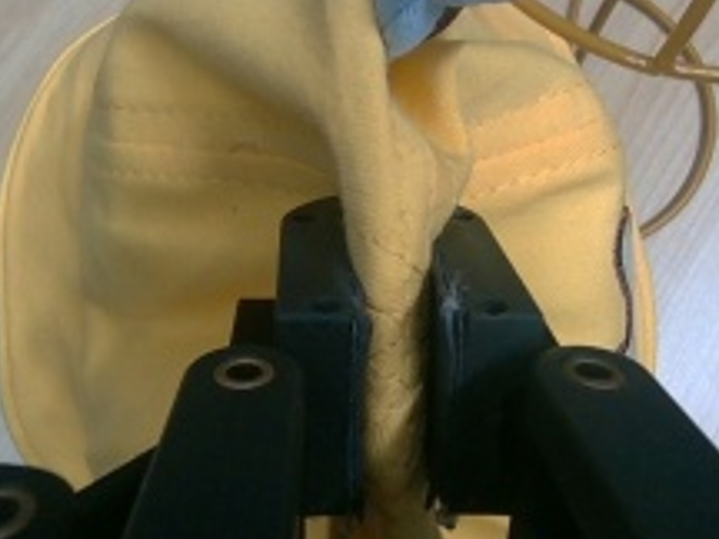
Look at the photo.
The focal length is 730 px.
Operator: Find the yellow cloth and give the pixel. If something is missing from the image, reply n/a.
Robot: (x=204, y=151)
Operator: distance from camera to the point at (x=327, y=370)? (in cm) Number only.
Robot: 8.1
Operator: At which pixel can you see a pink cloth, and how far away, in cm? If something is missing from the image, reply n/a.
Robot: n/a
